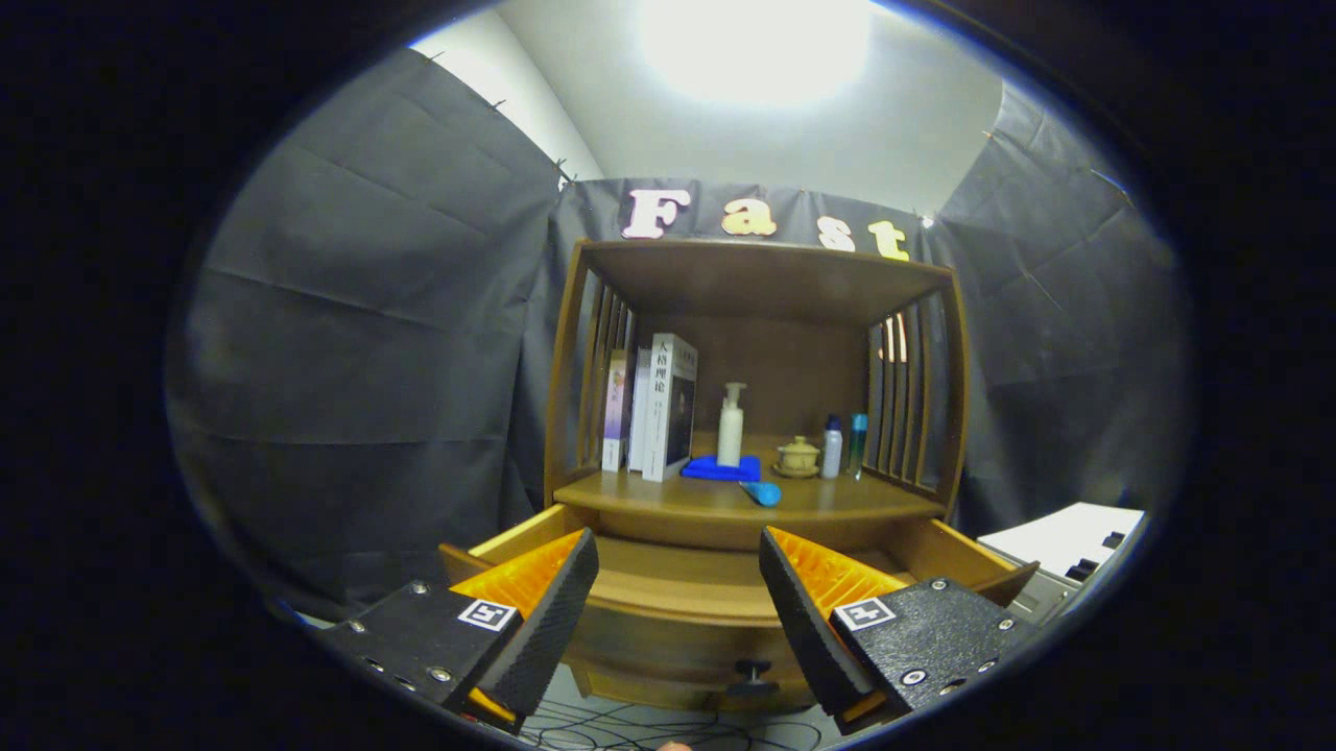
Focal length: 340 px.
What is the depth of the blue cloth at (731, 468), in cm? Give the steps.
True span ≈ 13.6 cm
Endpoints: (684, 467), (760, 469)
Span in the image = √((760 − 684)² + (469 − 467)²) = 76 px
Distance from the camera = focal length × true span / span in the image = 340 × 13.6 / 76 = 60.8 cm
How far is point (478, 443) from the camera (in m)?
0.890
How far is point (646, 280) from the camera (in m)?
0.537
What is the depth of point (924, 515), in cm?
33.8
